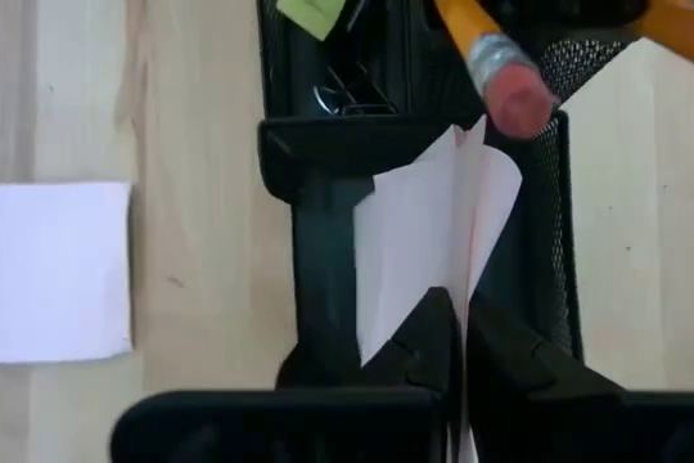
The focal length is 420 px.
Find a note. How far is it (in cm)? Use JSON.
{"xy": [63, 293], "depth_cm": 18.1}
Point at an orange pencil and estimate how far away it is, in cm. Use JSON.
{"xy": [514, 91], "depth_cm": 6.0}
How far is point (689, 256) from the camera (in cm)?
19.4
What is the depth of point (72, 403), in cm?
18.0
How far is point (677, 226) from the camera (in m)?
0.20
